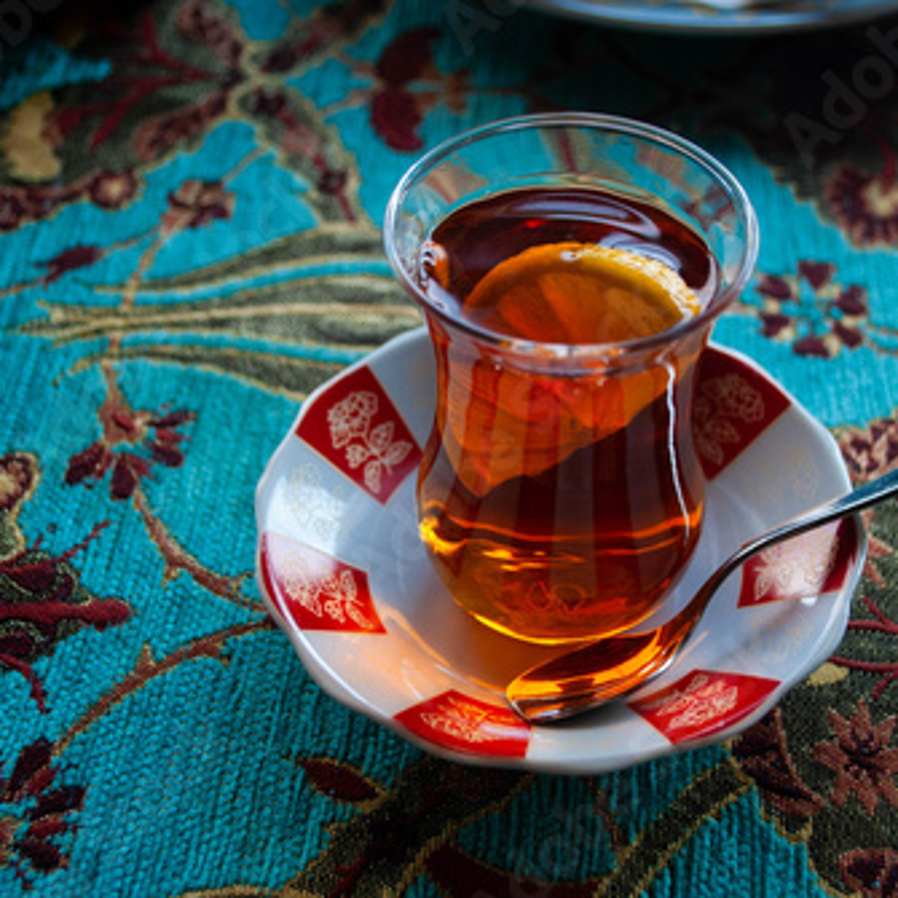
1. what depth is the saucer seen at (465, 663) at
Maybe 29.1 centimetres.
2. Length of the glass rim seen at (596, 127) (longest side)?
It comes to about 6.6 centimetres.
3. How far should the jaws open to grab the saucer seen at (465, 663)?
I'd put it at 10.5 centimetres.
